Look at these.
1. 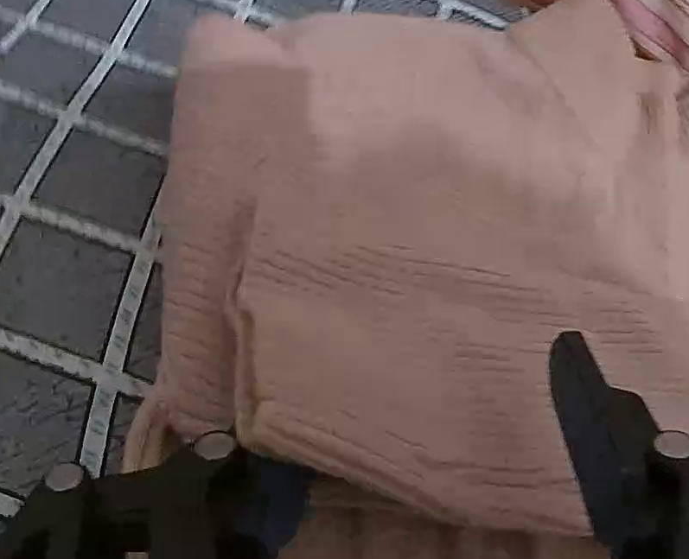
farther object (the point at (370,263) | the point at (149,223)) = The point at (149,223).
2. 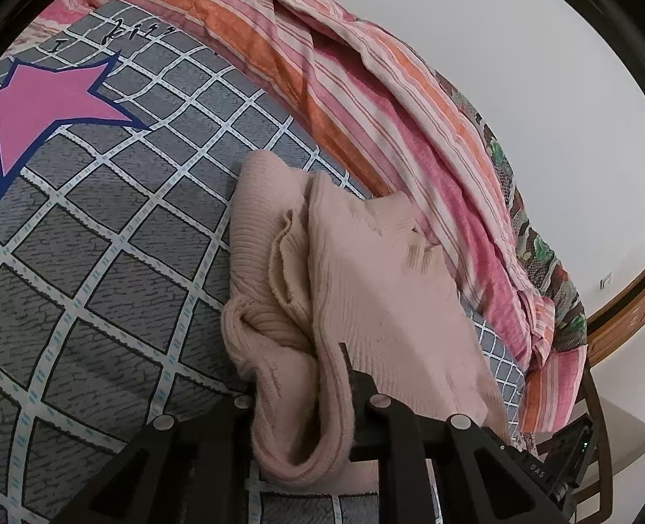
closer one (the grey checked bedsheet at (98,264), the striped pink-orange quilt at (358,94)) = The grey checked bedsheet.
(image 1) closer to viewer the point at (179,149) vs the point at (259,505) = The point at (259,505).
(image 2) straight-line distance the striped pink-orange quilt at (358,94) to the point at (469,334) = 339 mm.
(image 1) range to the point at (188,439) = 111 mm.
